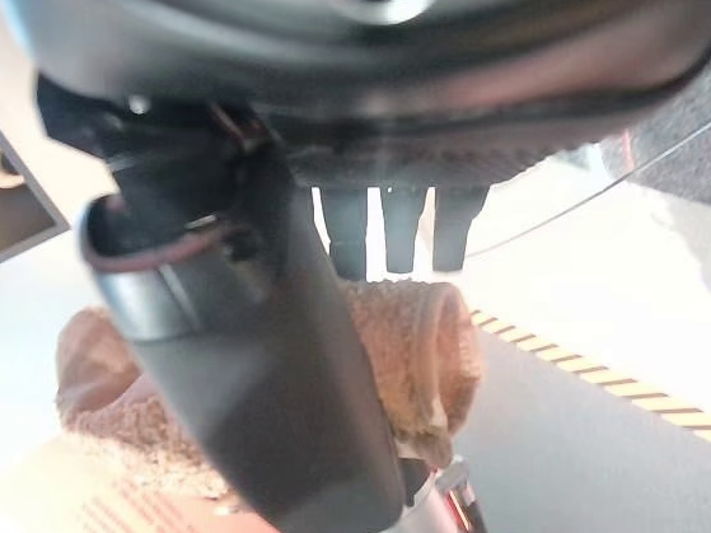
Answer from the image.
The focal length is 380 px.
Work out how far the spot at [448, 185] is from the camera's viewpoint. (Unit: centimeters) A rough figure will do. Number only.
8
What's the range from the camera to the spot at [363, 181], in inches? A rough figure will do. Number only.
3
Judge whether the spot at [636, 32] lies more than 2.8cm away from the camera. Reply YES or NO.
YES
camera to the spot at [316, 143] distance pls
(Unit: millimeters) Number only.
62
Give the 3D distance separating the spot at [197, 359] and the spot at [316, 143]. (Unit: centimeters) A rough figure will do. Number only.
4
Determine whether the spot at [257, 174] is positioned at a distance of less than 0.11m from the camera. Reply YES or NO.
YES
